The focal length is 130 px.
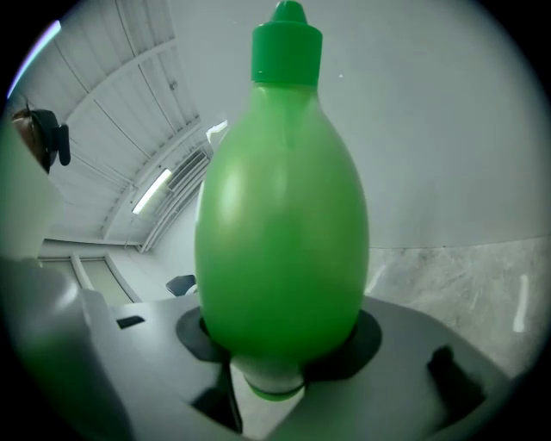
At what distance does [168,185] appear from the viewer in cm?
277.6

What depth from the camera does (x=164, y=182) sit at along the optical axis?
2.685 metres

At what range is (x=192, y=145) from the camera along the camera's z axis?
280.6cm

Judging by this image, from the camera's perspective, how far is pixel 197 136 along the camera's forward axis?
2.722 m

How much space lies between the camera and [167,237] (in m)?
3.293

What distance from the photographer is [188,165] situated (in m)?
2.977

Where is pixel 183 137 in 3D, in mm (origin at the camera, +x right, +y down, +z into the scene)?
(-2010, -1784, 2181)

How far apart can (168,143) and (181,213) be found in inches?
83.68

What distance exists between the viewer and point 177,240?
3.339 m

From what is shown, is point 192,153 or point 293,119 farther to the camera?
point 192,153

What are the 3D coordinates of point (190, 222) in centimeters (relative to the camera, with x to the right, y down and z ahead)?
(-259.3, 8.2, 350.7)

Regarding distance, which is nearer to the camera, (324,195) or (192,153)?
(324,195)

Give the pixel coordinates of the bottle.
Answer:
(281, 214)

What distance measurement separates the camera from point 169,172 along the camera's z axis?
232.2 cm

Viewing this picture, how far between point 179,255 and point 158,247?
0.803 metres

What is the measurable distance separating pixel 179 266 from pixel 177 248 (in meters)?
0.541

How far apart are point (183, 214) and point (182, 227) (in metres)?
0.400

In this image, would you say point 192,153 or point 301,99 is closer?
point 301,99
